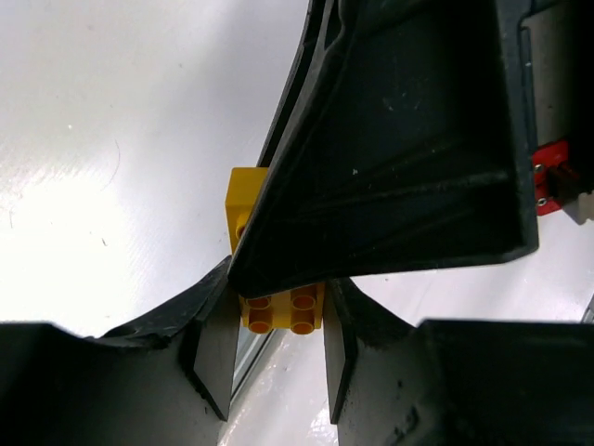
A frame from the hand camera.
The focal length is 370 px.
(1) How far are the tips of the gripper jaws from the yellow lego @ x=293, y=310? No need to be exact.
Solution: 0.02 meters
